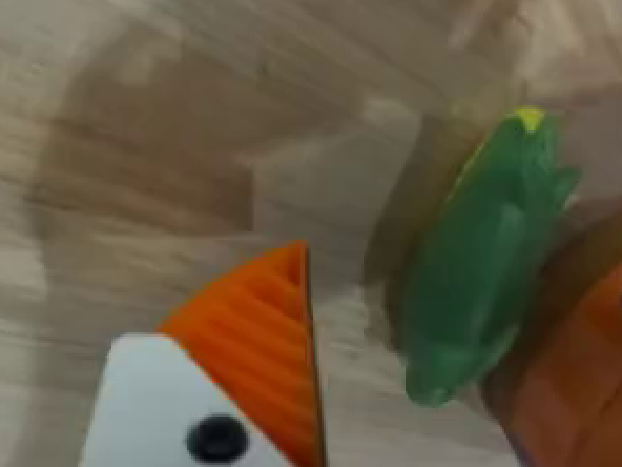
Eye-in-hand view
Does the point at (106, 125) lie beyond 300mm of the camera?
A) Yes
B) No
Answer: B) No
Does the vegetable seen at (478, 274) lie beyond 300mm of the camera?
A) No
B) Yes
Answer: A) No
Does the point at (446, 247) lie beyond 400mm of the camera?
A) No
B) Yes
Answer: A) No
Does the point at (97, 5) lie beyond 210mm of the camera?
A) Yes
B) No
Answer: B) No
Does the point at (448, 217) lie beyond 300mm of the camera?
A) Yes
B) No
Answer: B) No
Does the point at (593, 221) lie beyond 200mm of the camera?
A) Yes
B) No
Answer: A) Yes
